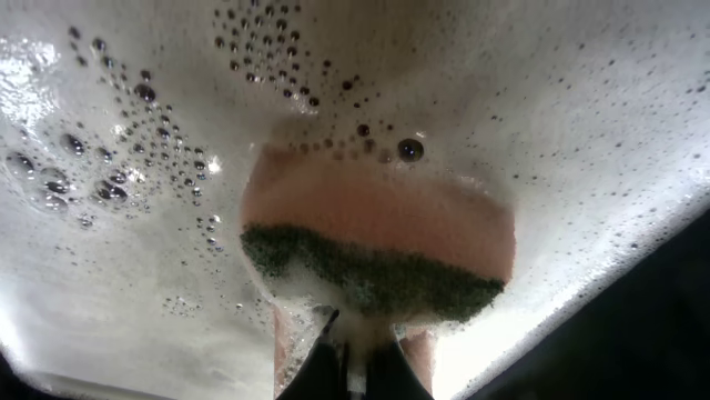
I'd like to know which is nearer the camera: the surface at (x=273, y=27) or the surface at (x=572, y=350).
The surface at (x=273, y=27)
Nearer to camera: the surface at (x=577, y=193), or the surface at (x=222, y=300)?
The surface at (x=577, y=193)
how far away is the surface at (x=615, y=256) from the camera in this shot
0.081 metres
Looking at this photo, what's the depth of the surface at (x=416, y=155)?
0.071 metres
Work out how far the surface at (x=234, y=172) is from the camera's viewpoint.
0.080 metres
